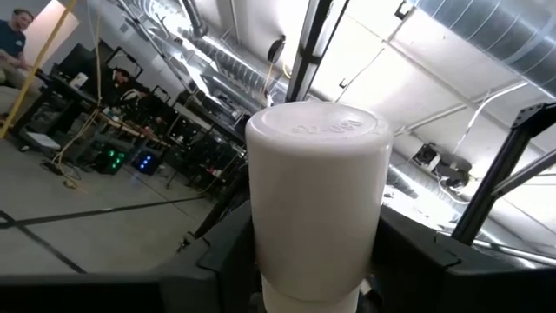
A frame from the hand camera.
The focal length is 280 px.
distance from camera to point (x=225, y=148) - 5.69 m.
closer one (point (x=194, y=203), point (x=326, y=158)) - Point (x=326, y=158).
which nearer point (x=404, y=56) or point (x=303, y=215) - Point (x=303, y=215).
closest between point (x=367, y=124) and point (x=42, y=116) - Point (x=367, y=124).
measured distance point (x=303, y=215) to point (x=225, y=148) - 5.74 m.
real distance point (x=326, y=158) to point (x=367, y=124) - 0.02 m.
